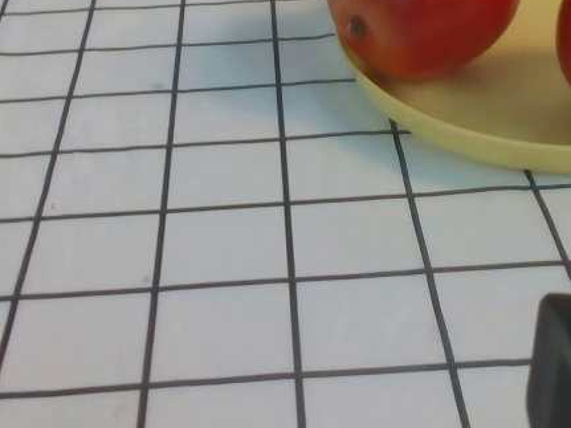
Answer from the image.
which farther the yellow plate at 509,126 vs pixel 195,387: the yellow plate at 509,126
farther from lens, pixel 436,341 or pixel 396,31: pixel 396,31
distance the yellow plate at 509,126 to pixel 155,320: 16.6 cm
more distant: pixel 387,256 or pixel 570,414: pixel 387,256
distance pixel 195,387 to pixel 570,414: 18.2 cm
viewer distance to pixel 155,320: 27.2 cm
depth reading for pixel 92,162: 33.3 cm
